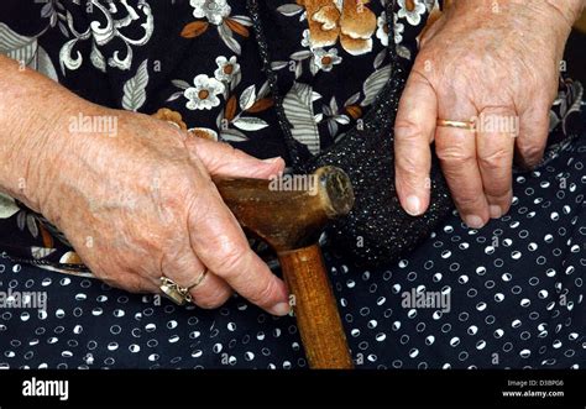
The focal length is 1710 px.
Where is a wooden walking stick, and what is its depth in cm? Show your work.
Pixel: (301, 248)
Endpoints: (278, 179), (335, 367)
Size in pixels = √((335 − 278)² + (367 − 179)²) = 196 px
True size ≈ 12.0 cm
Depth = focal length × true size / size in pixels = 1710 × 12.0 / 196 = 104.7 cm
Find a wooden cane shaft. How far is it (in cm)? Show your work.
Pixel: (315, 309)
Endpoints: (297, 250), (334, 368)
Size in pixels = √((334 − 297)² + (368 − 250)²) = 124 px
True size ≈ 7.6 cm
Depth = focal length × true size / size in pixels = 1710 × 7.6 / 124 = 104.8 cm
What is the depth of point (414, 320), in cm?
112.6
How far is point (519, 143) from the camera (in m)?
1.149
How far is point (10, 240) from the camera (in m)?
1.136
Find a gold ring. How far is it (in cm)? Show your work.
Pixel: (179, 290)
Endpoints: (163, 293), (207, 274)
Size in pixels = √((207 − 163)² + (293 − 274)²) = 48 px
True size ≈ 3.0 cm
Depth = focal length × true size / size in pixels = 1710 × 3.0 / 48 = 106.9 cm
